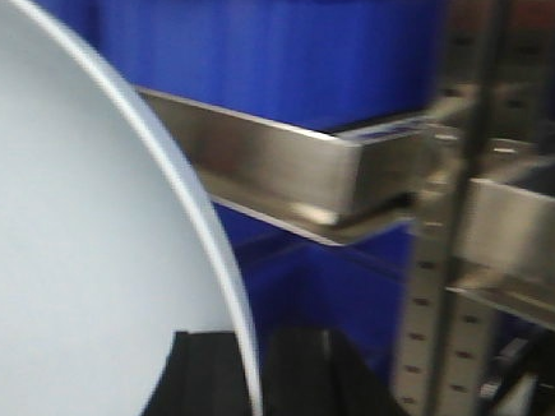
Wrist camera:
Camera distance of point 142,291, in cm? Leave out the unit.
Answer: 13.1
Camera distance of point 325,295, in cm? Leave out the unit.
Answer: 142.3
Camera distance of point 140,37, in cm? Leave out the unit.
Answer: 75.7
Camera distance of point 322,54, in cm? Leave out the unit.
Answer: 66.9
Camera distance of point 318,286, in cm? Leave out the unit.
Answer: 142.9
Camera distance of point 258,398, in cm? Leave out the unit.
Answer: 9.4
